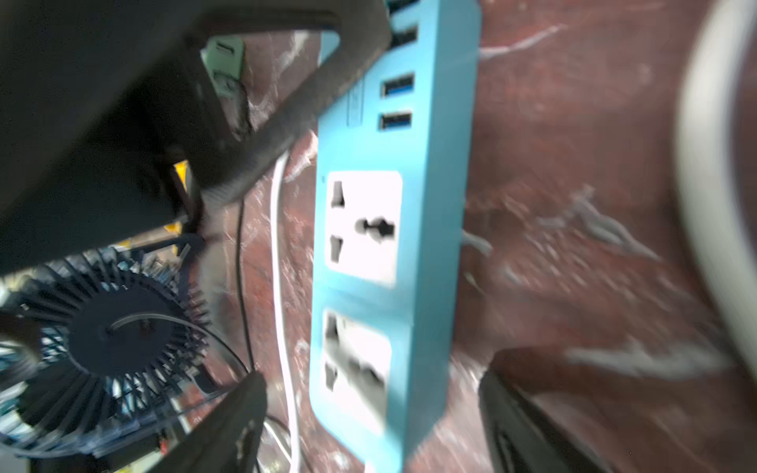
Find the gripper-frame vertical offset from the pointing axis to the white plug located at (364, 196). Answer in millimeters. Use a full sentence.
For the arm to point straight at the white plug located at (364, 196), its up/down shift in the gripper frame is 59 mm up.
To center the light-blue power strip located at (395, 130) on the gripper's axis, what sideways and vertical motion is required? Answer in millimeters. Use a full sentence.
To line the gripper up with the light-blue power strip located at (395, 130) in its own frame, it should move 6 mm right and 78 mm up.
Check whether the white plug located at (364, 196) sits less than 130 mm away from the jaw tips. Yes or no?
Yes.
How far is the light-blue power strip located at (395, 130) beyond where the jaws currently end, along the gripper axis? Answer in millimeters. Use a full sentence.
The light-blue power strip located at (395, 130) lies ahead of the gripper tips, along the gripper axis, by 22 mm.
